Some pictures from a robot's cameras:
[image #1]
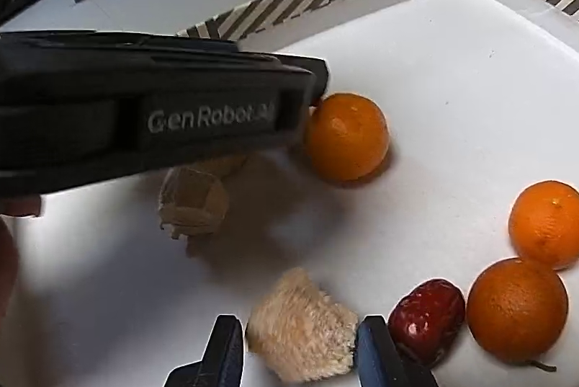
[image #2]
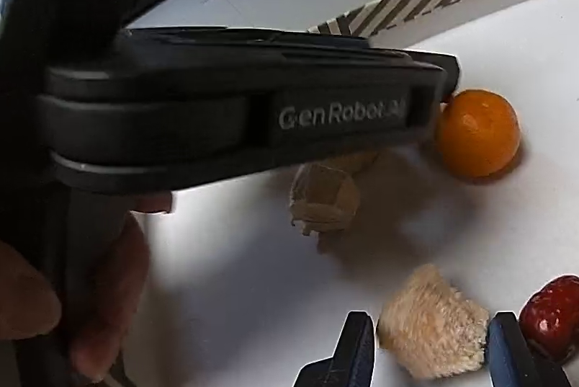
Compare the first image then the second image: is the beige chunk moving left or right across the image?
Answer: right
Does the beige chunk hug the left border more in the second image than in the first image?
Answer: no
